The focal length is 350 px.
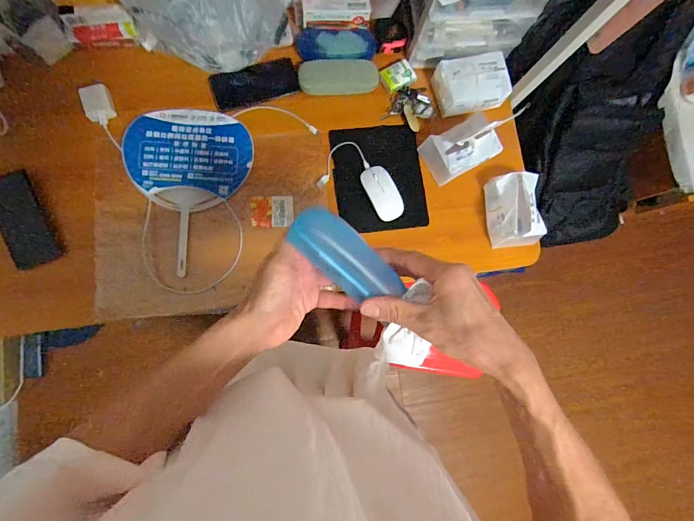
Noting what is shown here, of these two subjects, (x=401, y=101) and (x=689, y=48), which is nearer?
(x=401, y=101)

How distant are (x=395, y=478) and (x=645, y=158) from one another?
48.83 inches

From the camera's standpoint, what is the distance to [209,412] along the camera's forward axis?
1.115 feet

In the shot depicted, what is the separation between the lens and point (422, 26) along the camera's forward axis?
632 mm

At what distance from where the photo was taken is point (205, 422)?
12.89 inches

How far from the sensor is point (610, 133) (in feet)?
2.800

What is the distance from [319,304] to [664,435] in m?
2.008

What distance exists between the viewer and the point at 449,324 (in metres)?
0.299

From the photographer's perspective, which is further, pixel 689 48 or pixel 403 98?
pixel 689 48

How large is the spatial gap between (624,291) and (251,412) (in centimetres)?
166.9

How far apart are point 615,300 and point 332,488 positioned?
5.407 feet

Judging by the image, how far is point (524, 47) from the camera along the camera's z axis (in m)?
0.813

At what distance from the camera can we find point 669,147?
988 millimetres

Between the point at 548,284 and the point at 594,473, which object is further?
the point at 548,284

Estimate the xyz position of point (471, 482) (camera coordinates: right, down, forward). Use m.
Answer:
(0.448, 0.798, 1.251)

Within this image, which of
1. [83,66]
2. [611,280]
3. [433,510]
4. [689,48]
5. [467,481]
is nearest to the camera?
[433,510]

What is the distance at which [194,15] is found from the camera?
0.580 meters

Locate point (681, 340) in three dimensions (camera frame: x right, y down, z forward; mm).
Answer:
(1556, 373, 1624)

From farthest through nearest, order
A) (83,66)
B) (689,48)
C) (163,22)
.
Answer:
(689,48) > (83,66) > (163,22)

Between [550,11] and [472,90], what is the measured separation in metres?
0.305

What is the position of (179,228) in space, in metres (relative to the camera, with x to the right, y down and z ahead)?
(-0.303, -0.058, 0.630)

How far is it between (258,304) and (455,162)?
1.585ft

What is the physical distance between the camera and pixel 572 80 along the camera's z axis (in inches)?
30.50
